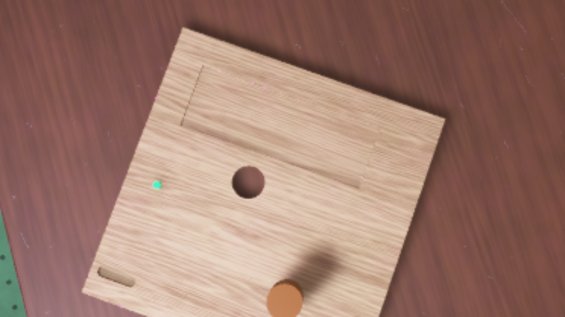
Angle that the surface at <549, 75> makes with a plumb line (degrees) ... 90
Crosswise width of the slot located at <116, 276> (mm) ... 8
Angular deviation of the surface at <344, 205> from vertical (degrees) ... 90
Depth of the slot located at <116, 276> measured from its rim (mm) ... 6
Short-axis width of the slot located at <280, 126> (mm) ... 49
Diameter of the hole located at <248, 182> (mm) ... 25
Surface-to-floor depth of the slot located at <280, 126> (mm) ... 4
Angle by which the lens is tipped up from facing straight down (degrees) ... 4
